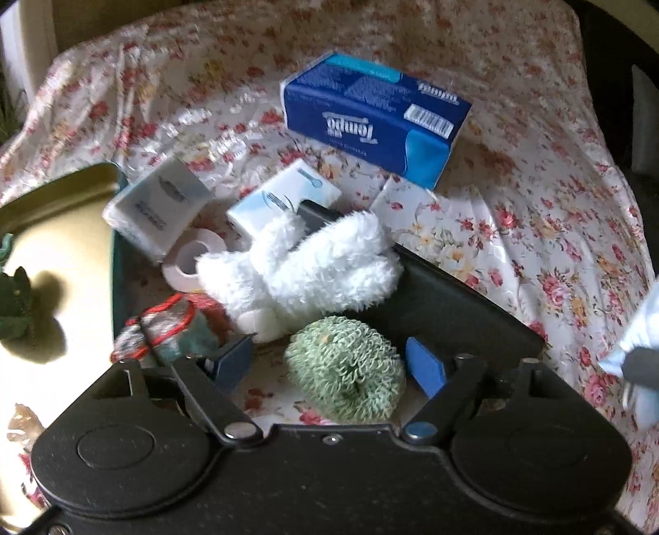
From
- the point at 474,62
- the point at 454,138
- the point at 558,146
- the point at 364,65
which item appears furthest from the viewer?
the point at 474,62

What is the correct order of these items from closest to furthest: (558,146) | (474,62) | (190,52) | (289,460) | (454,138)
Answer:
(289,460) → (454,138) → (190,52) → (558,146) → (474,62)

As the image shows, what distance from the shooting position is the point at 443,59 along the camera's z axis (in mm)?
527

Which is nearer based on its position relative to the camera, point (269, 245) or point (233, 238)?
point (269, 245)

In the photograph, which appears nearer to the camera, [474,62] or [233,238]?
[233,238]

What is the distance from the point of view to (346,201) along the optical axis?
0.249m

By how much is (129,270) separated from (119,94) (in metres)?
0.235

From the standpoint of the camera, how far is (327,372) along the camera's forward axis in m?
0.132

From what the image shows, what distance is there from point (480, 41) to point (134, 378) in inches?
34.53

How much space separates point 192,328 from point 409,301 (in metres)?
0.112

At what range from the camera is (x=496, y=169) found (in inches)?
11.26

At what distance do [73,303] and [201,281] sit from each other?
125 mm

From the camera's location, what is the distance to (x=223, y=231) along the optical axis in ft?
0.761

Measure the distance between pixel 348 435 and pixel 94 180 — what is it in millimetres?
302

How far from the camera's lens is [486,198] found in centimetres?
25.8

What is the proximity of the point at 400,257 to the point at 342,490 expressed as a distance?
0.131 meters

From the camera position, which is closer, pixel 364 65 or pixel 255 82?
pixel 364 65

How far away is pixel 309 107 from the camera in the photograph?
24.7 centimetres

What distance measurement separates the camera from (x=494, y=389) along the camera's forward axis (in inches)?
3.39

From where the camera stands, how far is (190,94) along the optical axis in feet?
0.971

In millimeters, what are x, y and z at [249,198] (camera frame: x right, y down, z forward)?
(-60, -51, 214)

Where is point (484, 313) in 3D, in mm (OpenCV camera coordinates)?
(80, 24, 146)

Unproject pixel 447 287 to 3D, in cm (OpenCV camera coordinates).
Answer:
(6.0, 1.0, 15.4)
